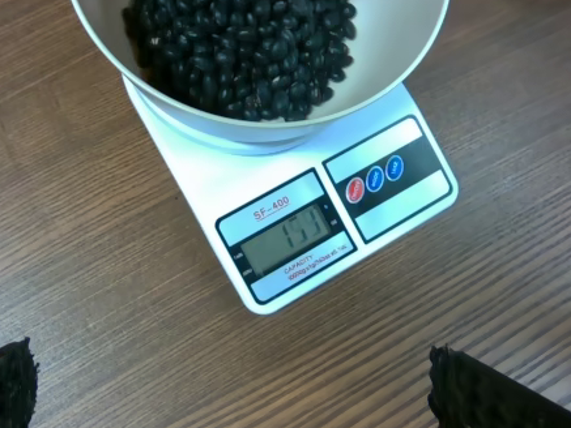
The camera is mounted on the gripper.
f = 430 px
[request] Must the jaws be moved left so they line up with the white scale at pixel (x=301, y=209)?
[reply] no
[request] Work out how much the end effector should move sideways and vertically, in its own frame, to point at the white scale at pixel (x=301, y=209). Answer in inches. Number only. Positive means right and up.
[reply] (1.3, -1.2)
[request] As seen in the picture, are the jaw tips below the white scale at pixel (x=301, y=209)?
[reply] yes
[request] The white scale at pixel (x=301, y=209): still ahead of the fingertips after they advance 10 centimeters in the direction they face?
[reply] yes
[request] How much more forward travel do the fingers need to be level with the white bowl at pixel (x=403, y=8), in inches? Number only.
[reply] 6.5
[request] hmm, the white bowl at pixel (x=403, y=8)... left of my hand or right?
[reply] right
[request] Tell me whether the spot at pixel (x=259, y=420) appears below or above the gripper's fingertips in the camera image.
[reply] below
